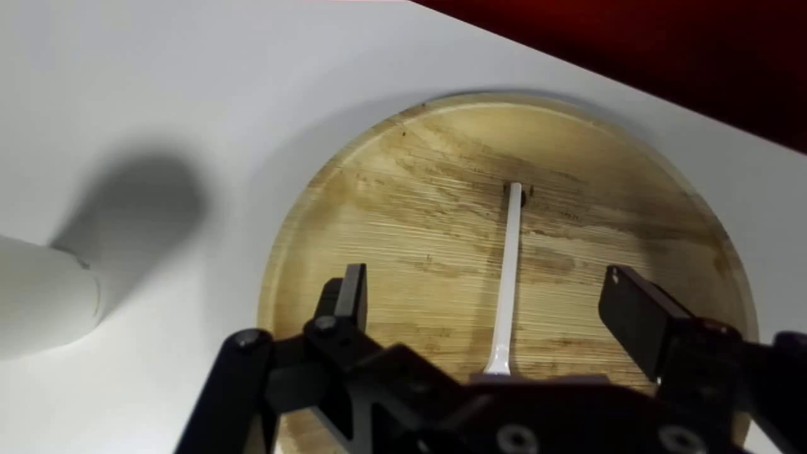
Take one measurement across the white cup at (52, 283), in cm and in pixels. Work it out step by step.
Physical size: about 5.3 cm
Edge pixels: (52, 248), (52, 348)
Apparent size = 348 - 248 = 100 px
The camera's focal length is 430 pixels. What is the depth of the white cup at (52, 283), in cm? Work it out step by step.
Depth = focal length * physical size / apparent size = 430 * 5.3 / 100 = 22.8 cm
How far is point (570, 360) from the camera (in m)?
0.245
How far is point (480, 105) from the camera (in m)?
0.258
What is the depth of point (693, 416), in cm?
7.5
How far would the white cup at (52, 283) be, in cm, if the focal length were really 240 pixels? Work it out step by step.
Depth = focal length * physical size / apparent size = 240 * 5.3 / 100 = 12.7 cm
